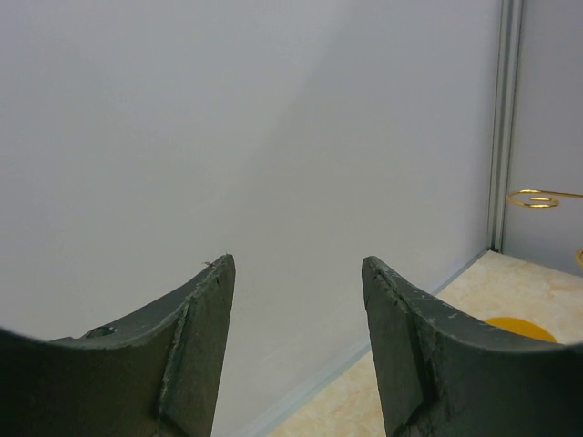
How far is the point at (9, 140) from where the picture was taken? Report lengths in cm.

28.4 cm.

Who is nearer to the camera, the point at (143, 151) or the point at (511, 309)?

The point at (143, 151).

depth from camera for the point at (132, 286)
Report lengths in cm.

37.3 cm.

What's the distance to the point at (345, 249) from the camera position? Report lengths in cm.

56.3 cm.

Let me check the distance from the point at (345, 249) to the point at (132, 286). Report lengths in cm.

31.5 cm.

